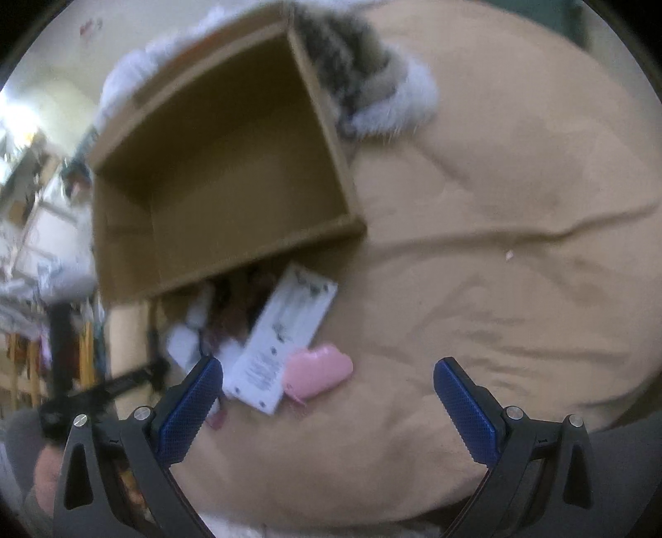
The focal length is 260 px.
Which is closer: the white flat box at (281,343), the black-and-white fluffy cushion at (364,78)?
white flat box
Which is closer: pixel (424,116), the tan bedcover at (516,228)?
tan bedcover at (516,228)
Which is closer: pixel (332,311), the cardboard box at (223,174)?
pixel (332,311)
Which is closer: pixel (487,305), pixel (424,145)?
pixel (487,305)
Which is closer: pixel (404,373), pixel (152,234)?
pixel (404,373)
